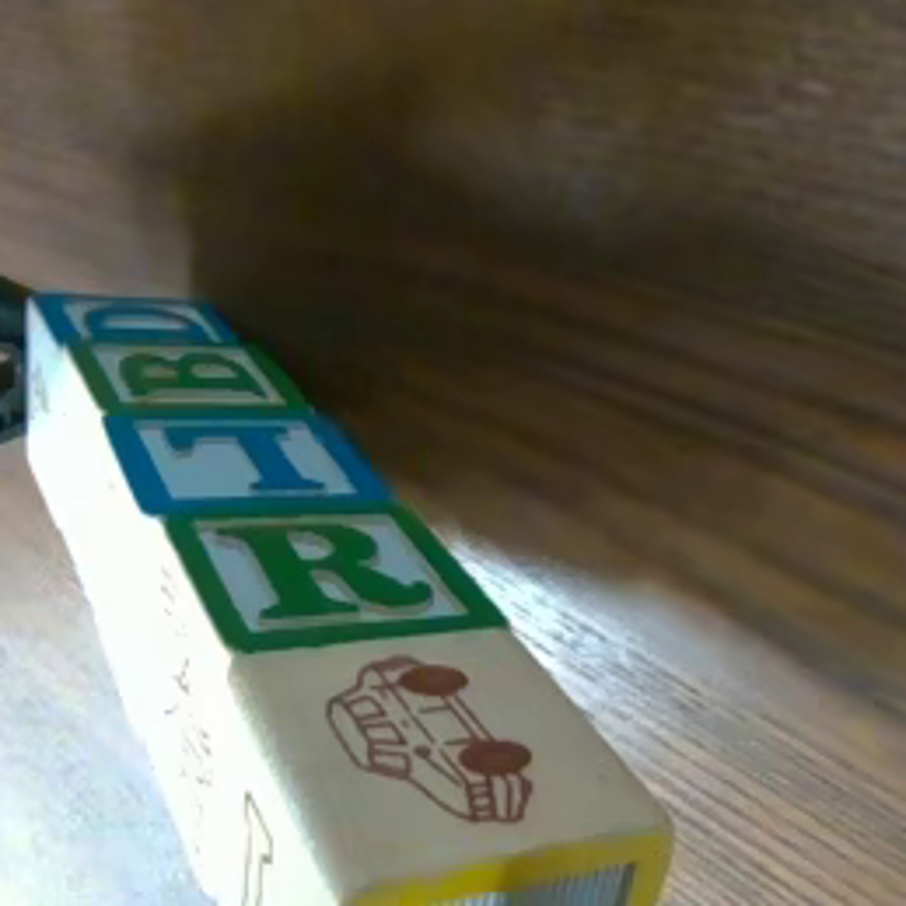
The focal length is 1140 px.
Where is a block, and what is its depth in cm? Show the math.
Location: (201, 463)
Edges: (122, 467), (363, 459)
Size in pixels = sqrt((363 - 122)**2 + (467 - 459)**2) = 241 px
True size ~ 2.9 cm
Depth = focal length * true size / size in pixels = 1140 * 2.9 / 241 = 13.7 cm
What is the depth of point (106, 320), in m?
0.179
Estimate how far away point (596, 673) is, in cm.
15.8
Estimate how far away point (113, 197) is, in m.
0.217
